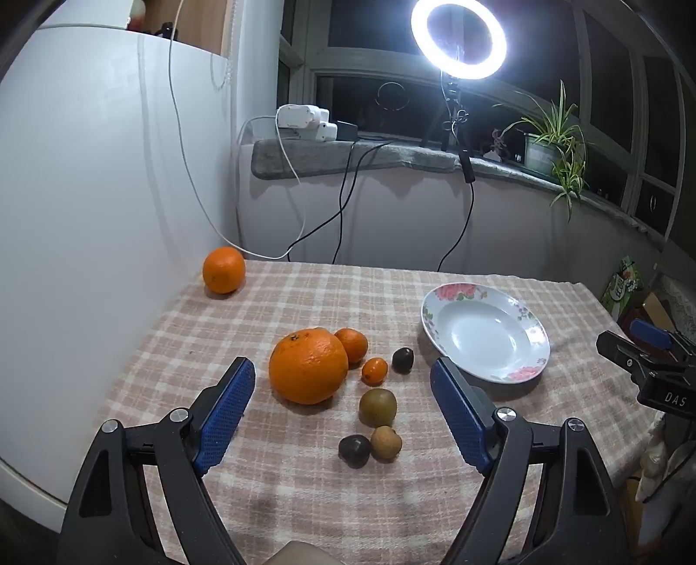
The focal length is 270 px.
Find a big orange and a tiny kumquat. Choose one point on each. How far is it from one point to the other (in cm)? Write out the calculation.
Big orange: pixel (307, 366), depth ≈ 21.1 cm
Tiny kumquat: pixel (375, 370), depth ≈ 25.3 cm
Difference across the image ≈ 6.2 cm
Depth difference = 25.3 - 21.1 = 4.2 cm
Total distance = sqrt(difference across the image^2 + depth difference^2) = sqrt(6.2^2 + 4.2^2) = 7.5 cm
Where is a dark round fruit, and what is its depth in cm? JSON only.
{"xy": [403, 359], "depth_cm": 26.7}
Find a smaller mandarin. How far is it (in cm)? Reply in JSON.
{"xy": [353, 344], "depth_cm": 26.8}
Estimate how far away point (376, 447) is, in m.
0.184
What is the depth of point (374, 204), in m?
0.552
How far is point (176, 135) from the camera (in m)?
0.292
